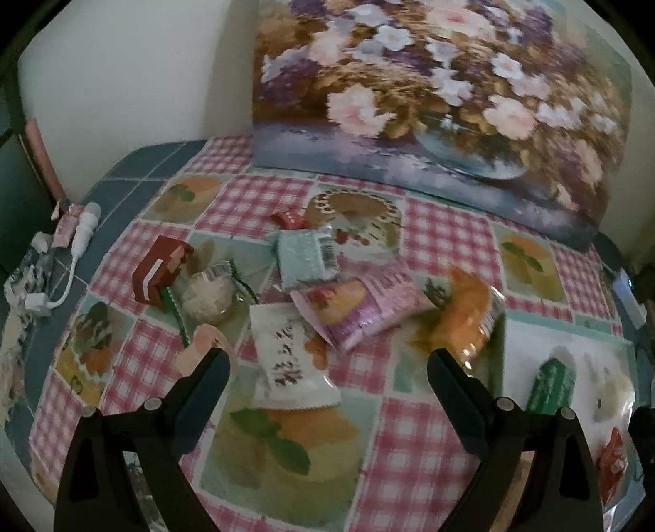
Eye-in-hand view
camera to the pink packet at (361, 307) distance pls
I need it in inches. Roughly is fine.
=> 7 inches
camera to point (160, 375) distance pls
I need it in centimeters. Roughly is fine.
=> 17 centimeters
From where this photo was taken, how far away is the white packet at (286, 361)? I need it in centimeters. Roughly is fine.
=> 17 centimeters
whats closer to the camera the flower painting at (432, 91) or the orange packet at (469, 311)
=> the orange packet
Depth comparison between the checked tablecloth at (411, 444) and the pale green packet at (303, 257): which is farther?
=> the pale green packet
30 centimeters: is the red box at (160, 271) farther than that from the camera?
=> no
